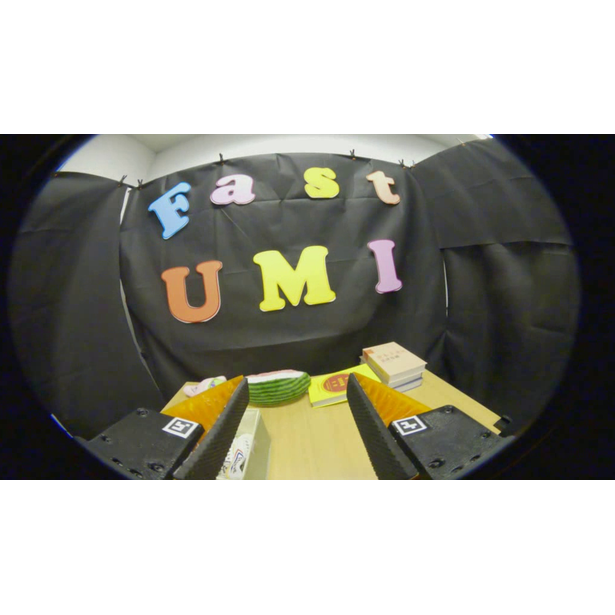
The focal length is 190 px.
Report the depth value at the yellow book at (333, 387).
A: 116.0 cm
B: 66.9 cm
B
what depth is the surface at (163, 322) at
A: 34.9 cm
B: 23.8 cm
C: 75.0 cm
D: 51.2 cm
C
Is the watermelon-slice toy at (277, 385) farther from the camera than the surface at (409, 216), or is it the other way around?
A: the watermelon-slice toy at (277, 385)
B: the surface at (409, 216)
B
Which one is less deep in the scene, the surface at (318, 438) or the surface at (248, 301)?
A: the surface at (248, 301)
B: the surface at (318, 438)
B
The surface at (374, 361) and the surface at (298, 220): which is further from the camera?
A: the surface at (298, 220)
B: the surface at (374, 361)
A
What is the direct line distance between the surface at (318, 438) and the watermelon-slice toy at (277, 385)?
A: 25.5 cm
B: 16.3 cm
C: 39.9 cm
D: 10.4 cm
A
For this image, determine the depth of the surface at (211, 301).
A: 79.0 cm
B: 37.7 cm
A
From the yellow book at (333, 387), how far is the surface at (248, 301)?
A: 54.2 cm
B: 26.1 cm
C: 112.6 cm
A
